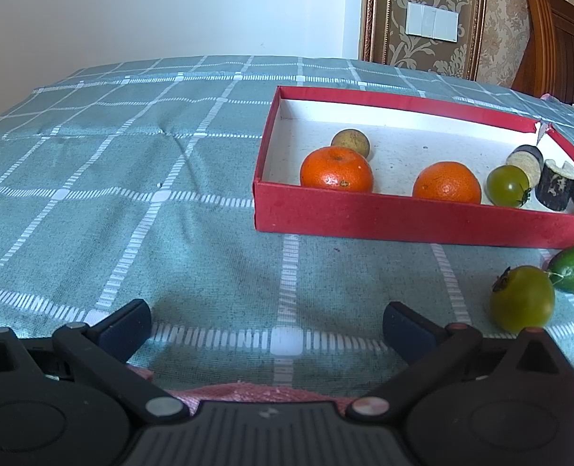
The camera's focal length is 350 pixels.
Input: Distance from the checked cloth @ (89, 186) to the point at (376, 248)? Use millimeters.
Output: about 208 millimeters
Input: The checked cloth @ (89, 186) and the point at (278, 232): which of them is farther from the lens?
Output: the checked cloth @ (89, 186)
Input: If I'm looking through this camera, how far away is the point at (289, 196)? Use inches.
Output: about 7.2 inches
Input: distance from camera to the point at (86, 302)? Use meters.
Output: about 0.152 meters
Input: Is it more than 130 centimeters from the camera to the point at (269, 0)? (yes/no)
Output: no
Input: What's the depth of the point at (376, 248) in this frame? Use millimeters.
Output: about 196 millimeters
